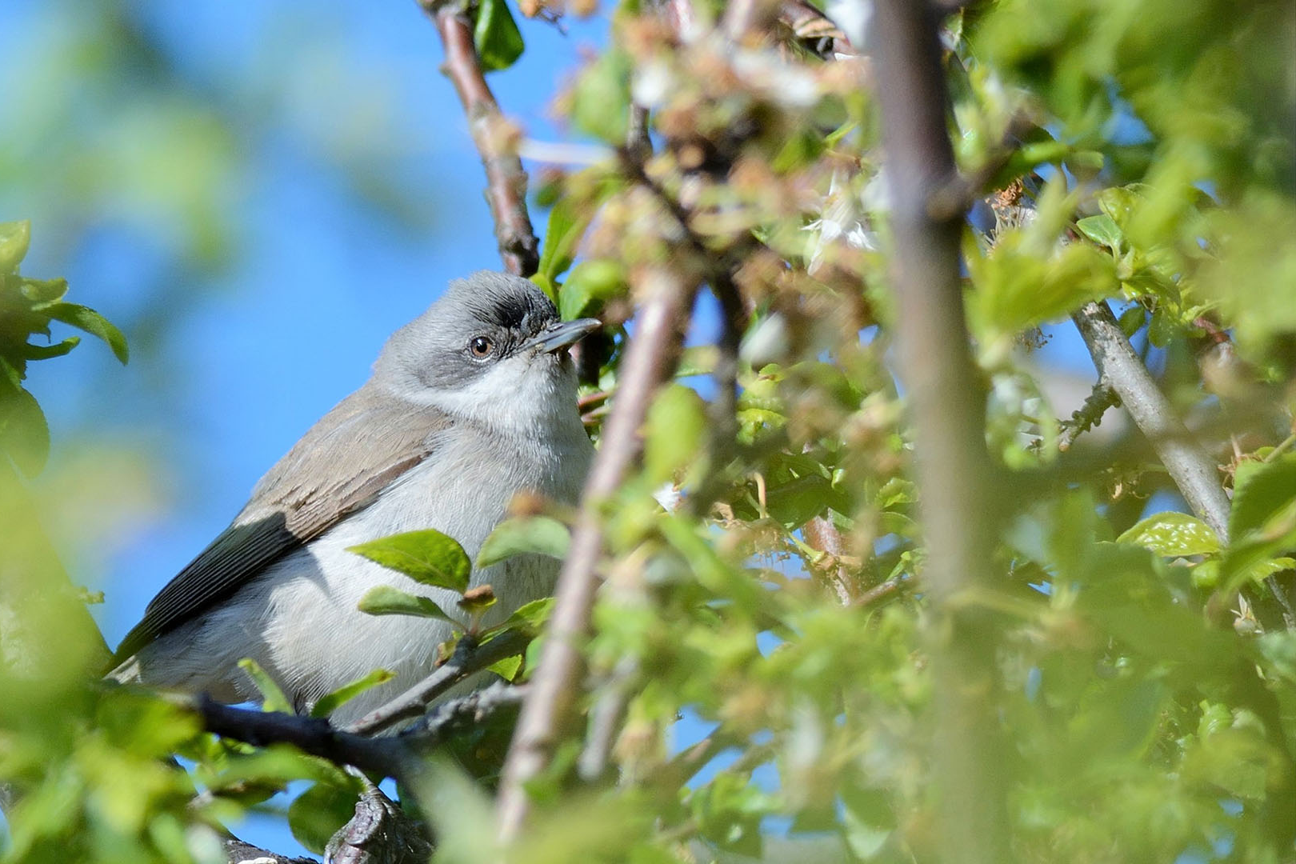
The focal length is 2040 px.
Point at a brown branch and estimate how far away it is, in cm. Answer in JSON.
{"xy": [588, 543], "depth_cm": 27.3}
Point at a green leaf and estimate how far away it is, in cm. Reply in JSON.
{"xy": [421, 557], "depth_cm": 33.3}
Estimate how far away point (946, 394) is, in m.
0.26
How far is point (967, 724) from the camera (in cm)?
26.5
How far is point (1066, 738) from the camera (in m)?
0.28
